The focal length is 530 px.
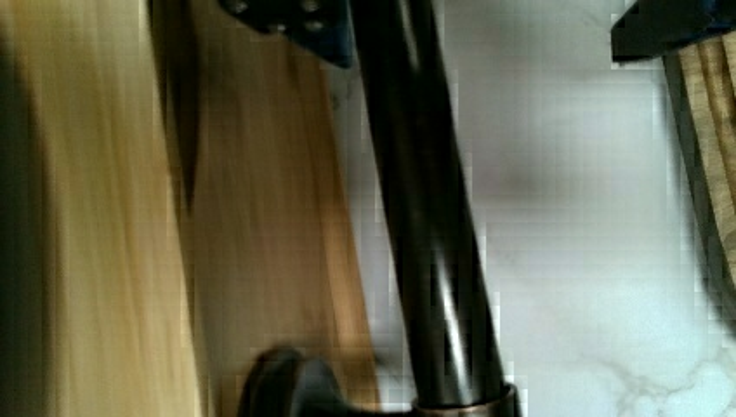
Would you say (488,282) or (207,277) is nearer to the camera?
(207,277)

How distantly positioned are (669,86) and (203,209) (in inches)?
6.87

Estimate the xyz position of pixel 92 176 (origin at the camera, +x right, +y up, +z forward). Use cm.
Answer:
(-5.3, 0.5, 10.0)

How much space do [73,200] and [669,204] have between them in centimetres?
19.1

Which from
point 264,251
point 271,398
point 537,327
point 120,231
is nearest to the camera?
point 120,231

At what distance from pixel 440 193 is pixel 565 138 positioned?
10.2cm

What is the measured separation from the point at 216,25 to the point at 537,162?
0.13 metres

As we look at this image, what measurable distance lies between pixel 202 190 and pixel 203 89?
0.03 meters

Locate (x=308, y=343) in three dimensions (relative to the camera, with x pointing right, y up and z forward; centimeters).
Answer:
(-2.1, -4.3, 16.4)

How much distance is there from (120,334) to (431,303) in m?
0.07

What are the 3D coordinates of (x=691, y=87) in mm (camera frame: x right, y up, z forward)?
(109, 40, 186)

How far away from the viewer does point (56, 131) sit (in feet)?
0.34

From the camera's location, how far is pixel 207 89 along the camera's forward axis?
0.13 m

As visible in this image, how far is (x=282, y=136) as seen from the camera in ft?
0.56

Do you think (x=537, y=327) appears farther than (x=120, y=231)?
Yes

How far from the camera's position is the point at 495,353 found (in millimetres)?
127

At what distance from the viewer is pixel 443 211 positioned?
12.7 cm

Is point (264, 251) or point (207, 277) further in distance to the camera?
point (264, 251)

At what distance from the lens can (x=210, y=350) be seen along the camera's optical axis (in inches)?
4.08

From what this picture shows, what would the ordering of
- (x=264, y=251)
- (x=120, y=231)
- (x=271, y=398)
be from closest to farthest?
(x=120, y=231), (x=271, y=398), (x=264, y=251)

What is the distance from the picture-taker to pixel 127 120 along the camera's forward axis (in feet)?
0.33

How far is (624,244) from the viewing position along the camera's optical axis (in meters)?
0.20

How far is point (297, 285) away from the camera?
16.4cm
